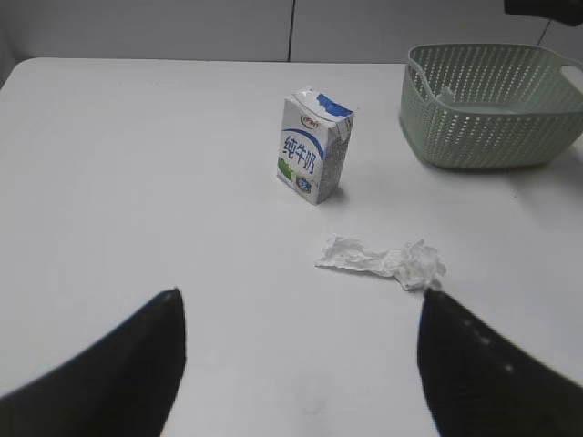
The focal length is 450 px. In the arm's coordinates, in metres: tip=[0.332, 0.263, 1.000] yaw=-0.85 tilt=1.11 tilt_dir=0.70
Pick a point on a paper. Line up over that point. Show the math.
Paper: at (415, 264)
Going straight down, the gripper lands: below the image
Error right in the image: about 0.111 m
Error up in the image: about 0.162 m
Image right, in the arm's axes = (cos(yaw), sin(yaw)) = (cos(-0.85), sin(-0.85)) = (0.660, -0.751)
Image up, in the arm's axes = (-sin(yaw), cos(yaw)) = (0.751, 0.660)
Move = error right * image right + error up * image up = 0.111 * (0.660, -0.751) + 0.162 * (0.751, 0.660) = (0.195, 0.024) m
New position = tip + move = (0.332, 0.263) + (0.195, 0.024) = (0.527, 0.287) m
Distance to move = sqrt(0.195^2 + 0.024^2) = 0.196 m
Lined up already (within 0.02 m)? 0.196 >= 0.02, so no
